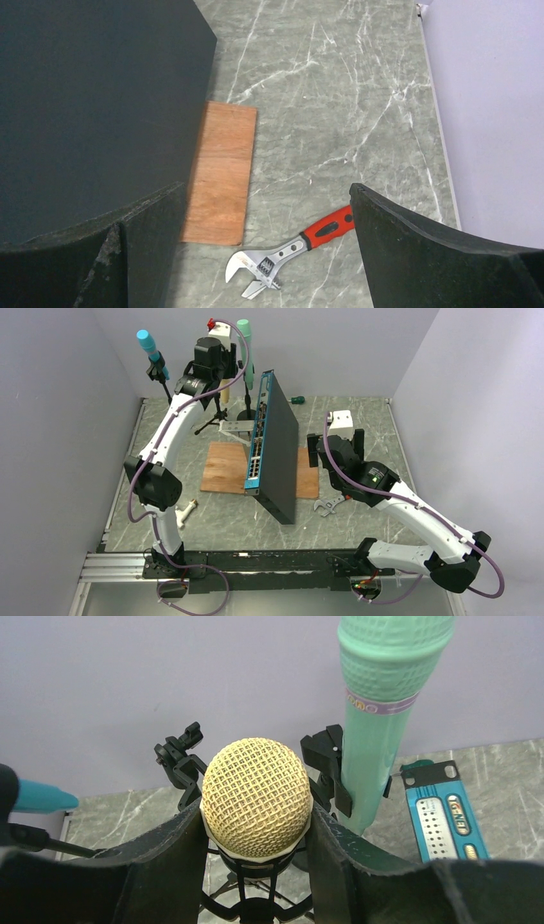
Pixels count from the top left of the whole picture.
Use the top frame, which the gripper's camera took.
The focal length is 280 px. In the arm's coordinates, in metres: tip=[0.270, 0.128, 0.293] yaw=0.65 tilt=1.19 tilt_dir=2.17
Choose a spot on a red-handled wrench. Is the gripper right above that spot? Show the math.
Red-handled wrench: at (288, 254)
Where the gripper would land: (248, 223)
Error right in the image ≈ 0.061 m
Error up in the image ≈ -0.042 m
Image right, in the arm's axes = (cos(yaw), sin(yaw)) = (cos(0.65), sin(0.65)) = (0.796, 0.605)
Image up, in the arm's axes = (-sin(yaw), cos(yaw)) = (-0.605, 0.796)
Move = error right × image right + error up × image up = 0.061 × (0.796, 0.605) + (-0.042) × (-0.605, 0.796) = (0.074, 0.003) m
Goal = tip + move = (0.270, 0.128) + (0.074, 0.003) = (0.344, 0.131) m
Distance to move = √(0.074² + 0.003²) = 0.074 m
Lined up (within 0.02 m)? 0.074 ≥ 0.02, so no
